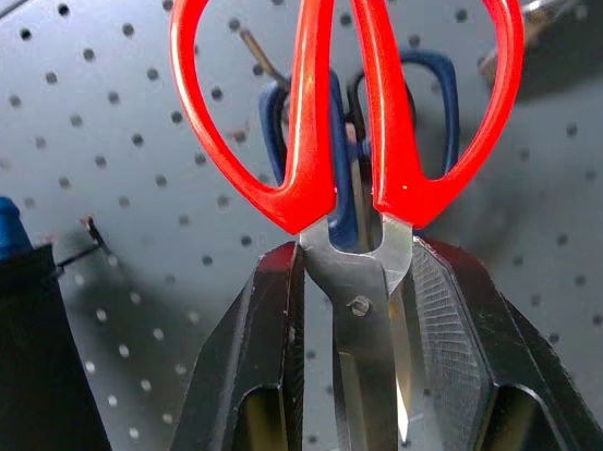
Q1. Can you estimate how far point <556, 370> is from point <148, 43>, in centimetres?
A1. 25.0

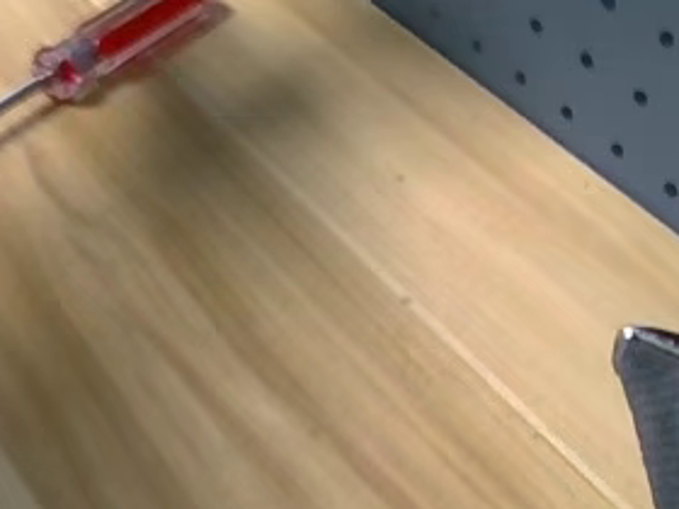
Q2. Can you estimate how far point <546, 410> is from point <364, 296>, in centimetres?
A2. 7.0

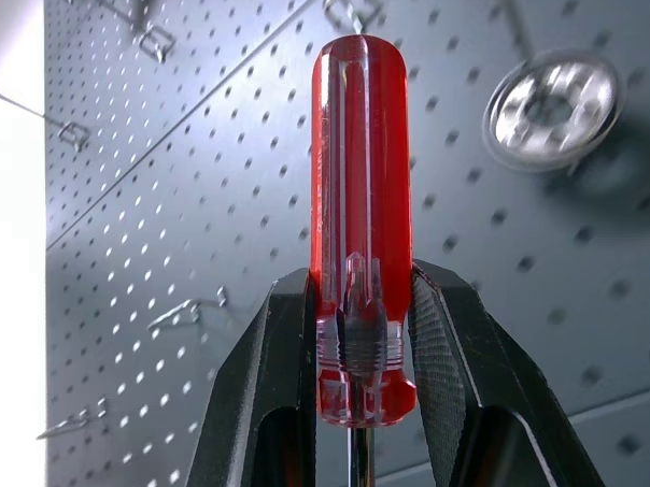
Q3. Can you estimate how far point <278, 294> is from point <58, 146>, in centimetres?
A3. 49.5

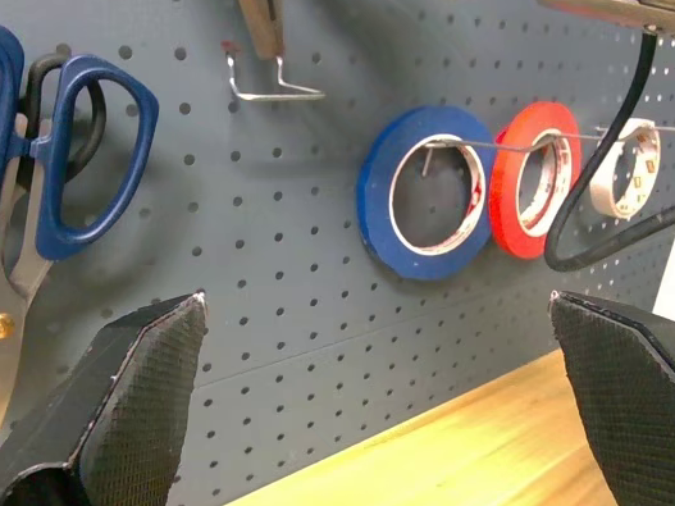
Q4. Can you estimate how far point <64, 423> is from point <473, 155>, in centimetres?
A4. 31.9

